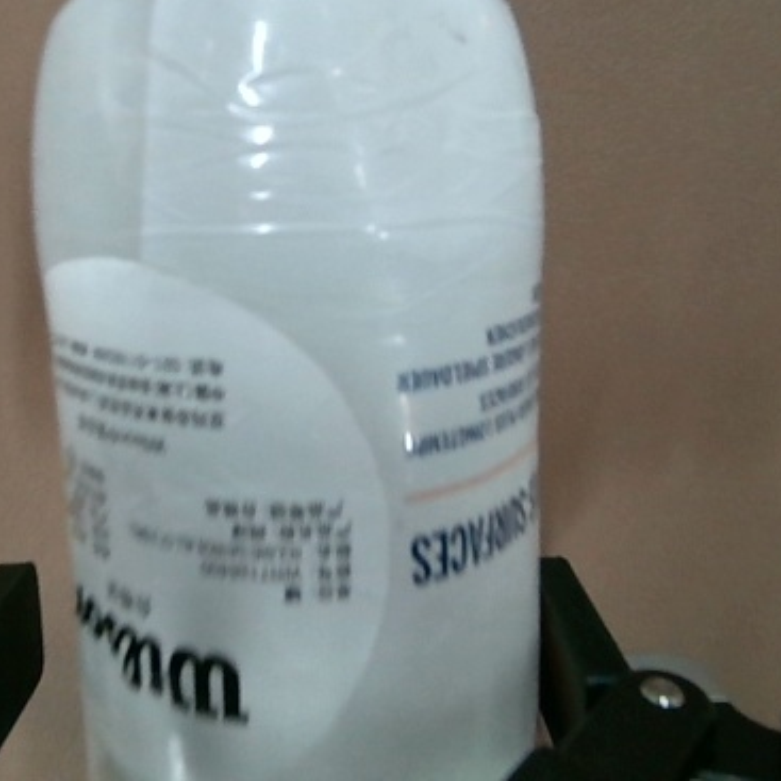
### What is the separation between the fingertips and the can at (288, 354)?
Looks like 8.4 cm.

